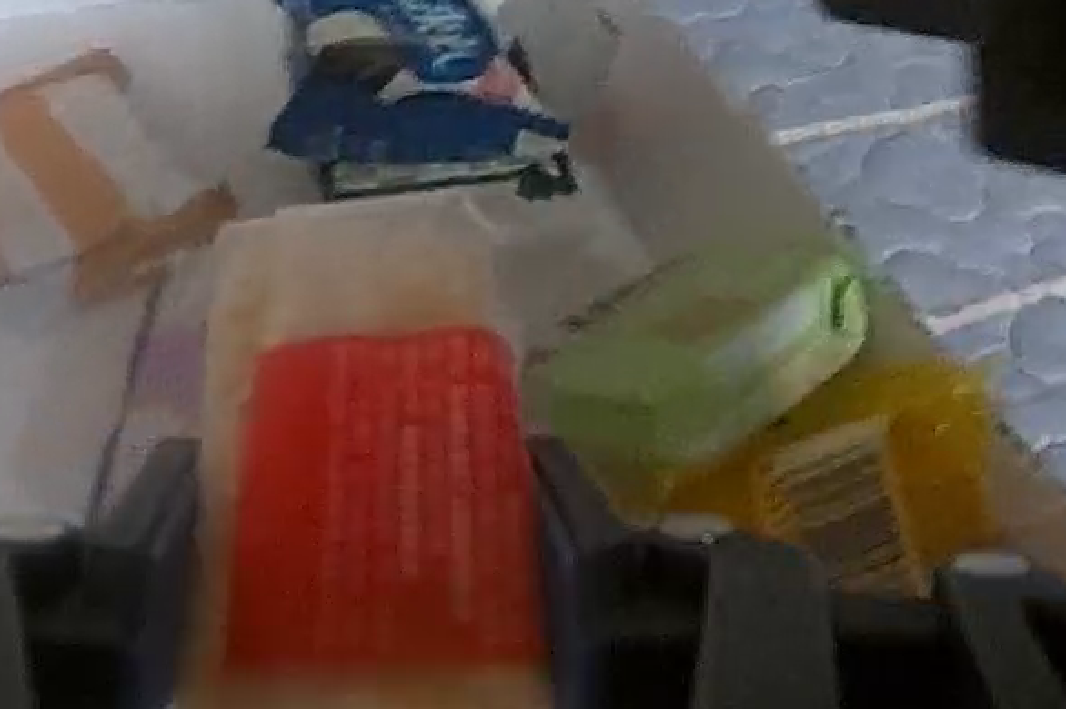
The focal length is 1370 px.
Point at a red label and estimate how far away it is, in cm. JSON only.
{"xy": [381, 500], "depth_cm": 11.8}
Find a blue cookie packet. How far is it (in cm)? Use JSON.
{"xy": [412, 73], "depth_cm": 26.2}
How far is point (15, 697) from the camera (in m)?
0.074
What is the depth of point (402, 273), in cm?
14.4
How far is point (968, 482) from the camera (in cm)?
19.4
